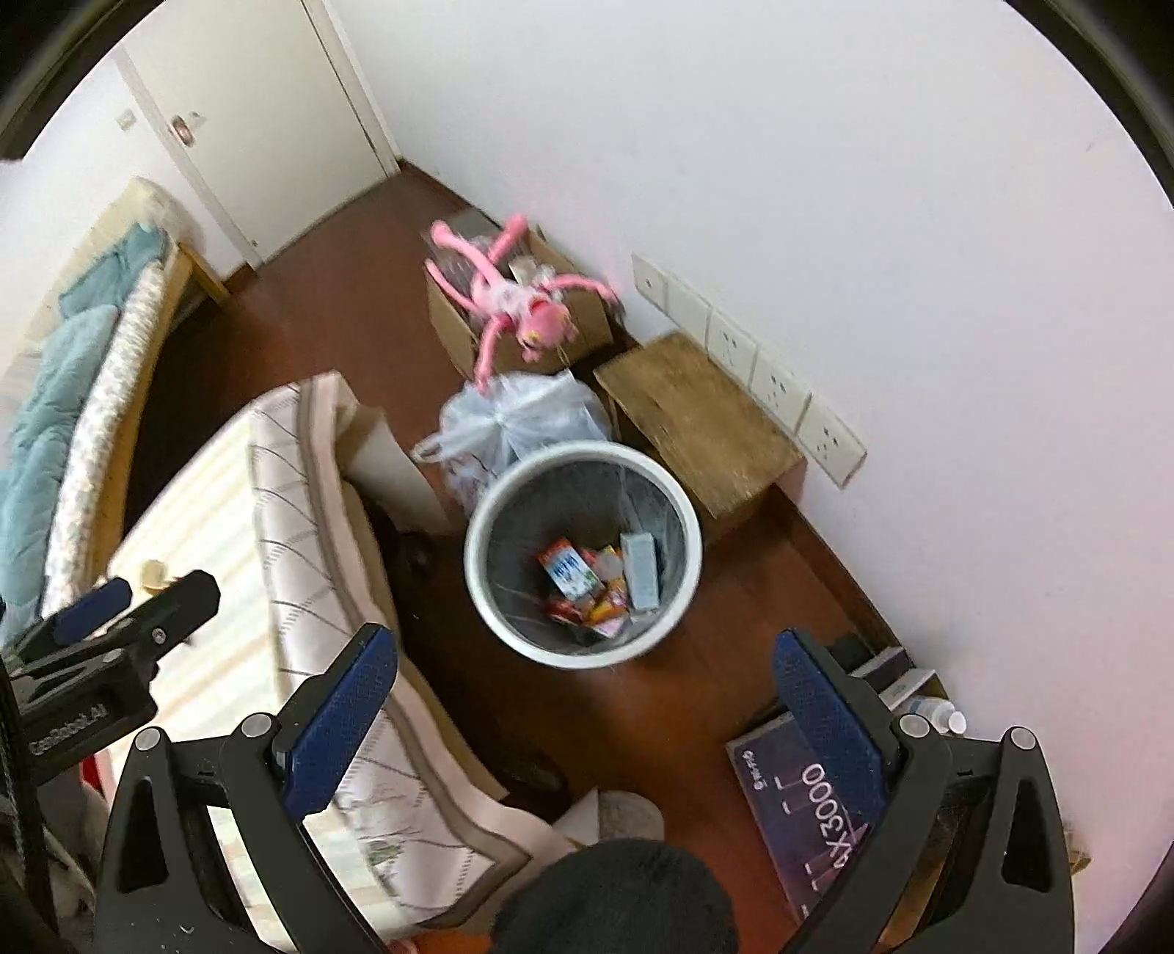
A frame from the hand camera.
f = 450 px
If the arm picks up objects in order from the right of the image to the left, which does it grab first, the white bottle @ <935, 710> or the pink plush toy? The white bottle.
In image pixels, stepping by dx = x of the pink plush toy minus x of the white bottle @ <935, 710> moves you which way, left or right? Left.
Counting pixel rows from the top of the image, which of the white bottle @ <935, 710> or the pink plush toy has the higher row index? The white bottle.
